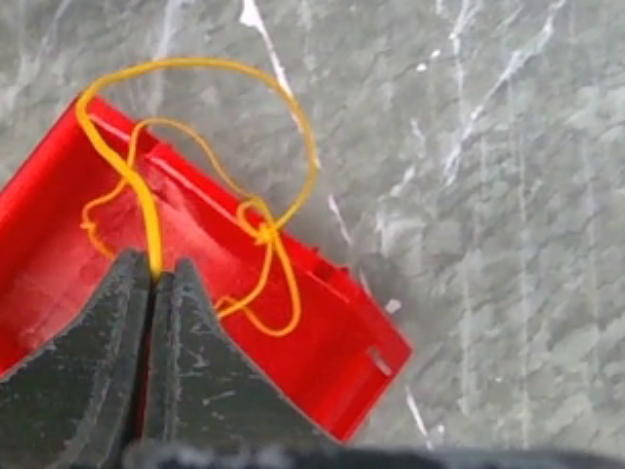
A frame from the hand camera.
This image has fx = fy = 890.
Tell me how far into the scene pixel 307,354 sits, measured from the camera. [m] 0.431
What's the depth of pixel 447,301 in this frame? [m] 0.446
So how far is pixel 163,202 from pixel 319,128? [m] 0.088
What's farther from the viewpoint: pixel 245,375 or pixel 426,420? pixel 426,420
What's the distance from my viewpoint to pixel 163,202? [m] 0.420
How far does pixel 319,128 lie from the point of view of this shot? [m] 0.447
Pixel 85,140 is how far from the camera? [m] 0.362
